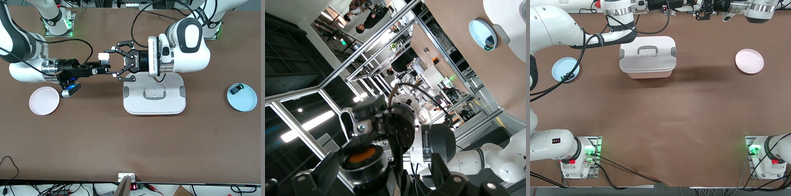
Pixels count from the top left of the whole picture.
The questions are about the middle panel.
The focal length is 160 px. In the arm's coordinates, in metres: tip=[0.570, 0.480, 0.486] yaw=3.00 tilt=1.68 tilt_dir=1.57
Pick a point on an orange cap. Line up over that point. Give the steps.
Orange cap: pixel (362, 157)
Going straight down, the gripper lands at: (386, 156)
Error right in the picture: about -0.008 m
Error up in the picture: about -0.018 m
Picture right, in the arm's axes = (cos(yaw), sin(yaw)) = (cos(3.00), sin(3.00)) = (-0.990, 0.141)
Picture up, in the arm's axes = (-sin(yaw), cos(yaw)) = (-0.141, -0.990)
Move = error right * picture right + error up * picture up = -0.008 * (-0.990, 0.141) + (-0.018) * (-0.141, -0.990) = (0.010, 0.017) m
Target = tip + move = (0.570, 0.480) + (0.010, 0.017) = (0.580, 0.497) m
Distance to move = sqrt(0.010^2 + 0.017^2) = 0.01972 m
Lined up before moving (within 0.02 m)? 0.01972 < 0.02, so yes
